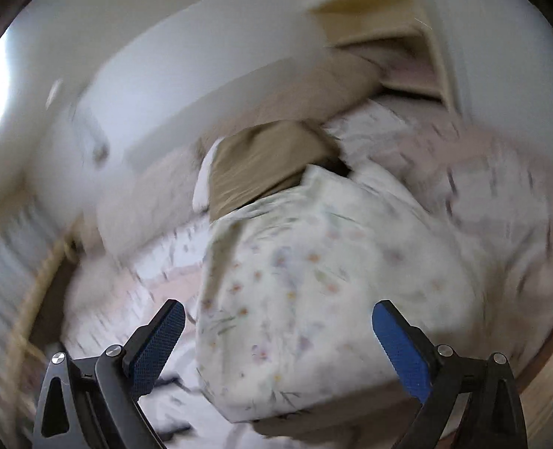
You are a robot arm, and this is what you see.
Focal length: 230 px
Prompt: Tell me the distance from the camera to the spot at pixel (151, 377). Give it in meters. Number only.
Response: 0.063

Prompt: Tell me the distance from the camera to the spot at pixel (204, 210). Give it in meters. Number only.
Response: 0.906

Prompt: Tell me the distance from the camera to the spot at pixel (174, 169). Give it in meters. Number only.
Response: 0.958

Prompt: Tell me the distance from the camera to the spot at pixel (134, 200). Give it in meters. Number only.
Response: 0.963

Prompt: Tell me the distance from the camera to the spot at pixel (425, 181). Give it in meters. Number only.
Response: 0.500

